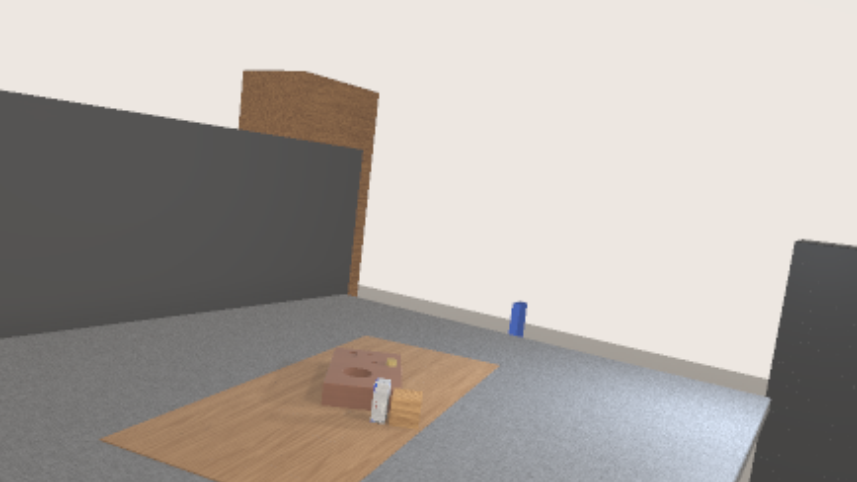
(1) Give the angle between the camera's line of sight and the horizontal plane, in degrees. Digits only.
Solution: 5
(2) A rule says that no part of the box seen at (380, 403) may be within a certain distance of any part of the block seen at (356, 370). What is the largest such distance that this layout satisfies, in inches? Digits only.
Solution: 0.8
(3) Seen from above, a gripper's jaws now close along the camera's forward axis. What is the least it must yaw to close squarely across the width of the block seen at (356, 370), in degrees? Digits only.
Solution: 87
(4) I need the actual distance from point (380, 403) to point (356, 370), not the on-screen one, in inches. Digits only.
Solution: 5.4
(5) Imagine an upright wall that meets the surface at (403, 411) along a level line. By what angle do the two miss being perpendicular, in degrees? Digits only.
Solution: 90
